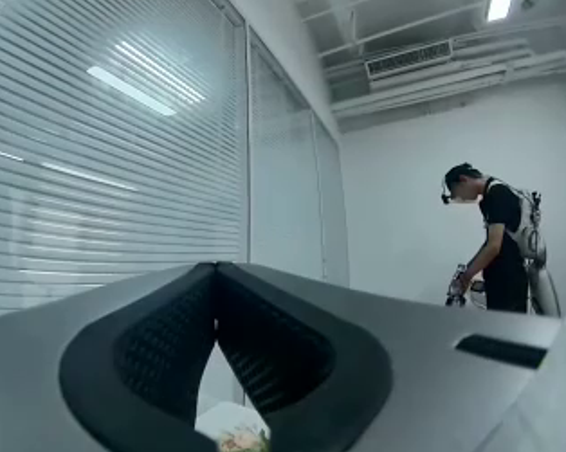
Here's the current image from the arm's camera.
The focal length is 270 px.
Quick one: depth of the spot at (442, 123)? 2.91 m
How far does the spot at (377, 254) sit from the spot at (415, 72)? 1.89 m
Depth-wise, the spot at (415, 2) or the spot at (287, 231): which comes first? The spot at (287, 231)
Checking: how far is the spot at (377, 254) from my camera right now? 2.96 m
